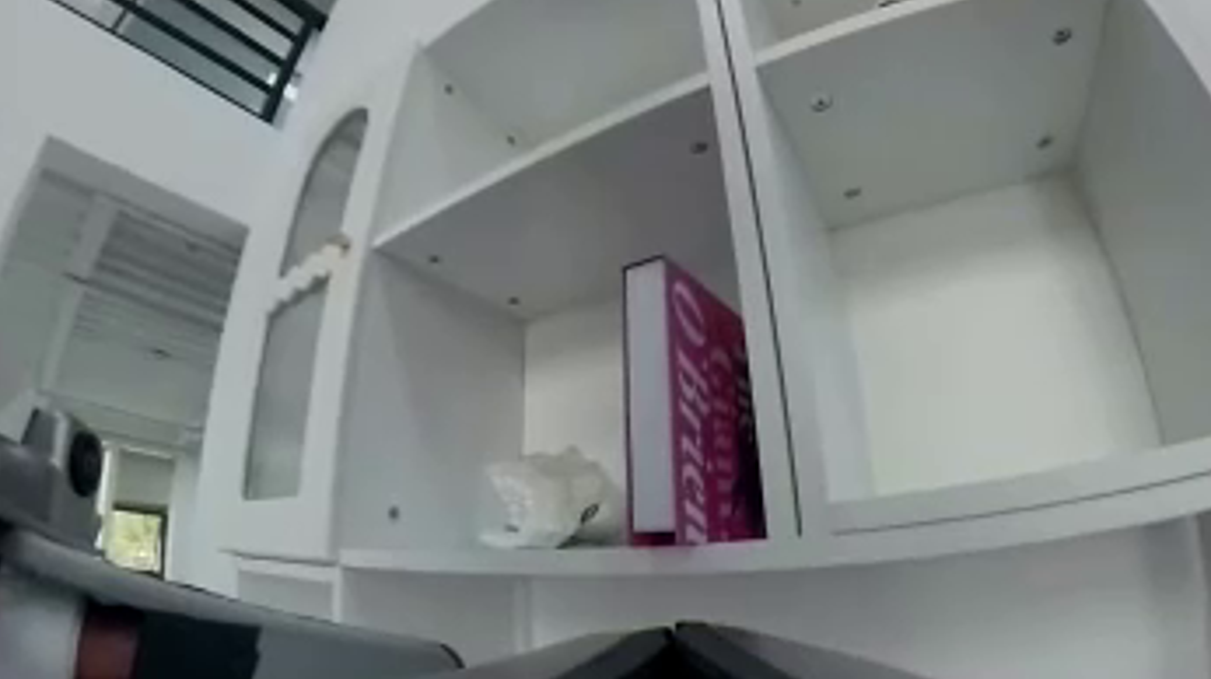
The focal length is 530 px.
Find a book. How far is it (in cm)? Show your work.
Position in the image: (694, 404)
Opposite edges: (685, 269), (696, 545)
Size in the image = sqrt((696 - 685)**2 + (545 - 269)**2) = 276 px
True size ~ 16.0 cm
Distance from the camera = focal length * true size / size in the image = 530 * 16.0 / 276 = 30.7 cm
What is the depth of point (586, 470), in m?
0.479
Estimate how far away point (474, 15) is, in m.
0.553
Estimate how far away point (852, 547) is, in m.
0.232
